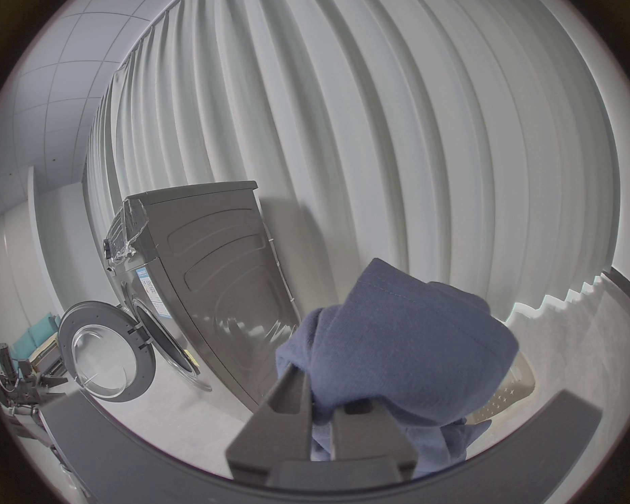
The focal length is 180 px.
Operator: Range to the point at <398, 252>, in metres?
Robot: Roughly 0.633 metres.
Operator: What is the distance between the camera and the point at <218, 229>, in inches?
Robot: Roughly 16.0 inches from the viewpoint.
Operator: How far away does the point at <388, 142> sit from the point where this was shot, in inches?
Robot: Its depth is about 21.0 inches.
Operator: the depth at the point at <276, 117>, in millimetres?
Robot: Estimated at 627 millimetres.
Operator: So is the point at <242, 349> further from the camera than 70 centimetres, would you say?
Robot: No.
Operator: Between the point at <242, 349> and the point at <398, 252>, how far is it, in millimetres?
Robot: It comes to 617 millimetres.
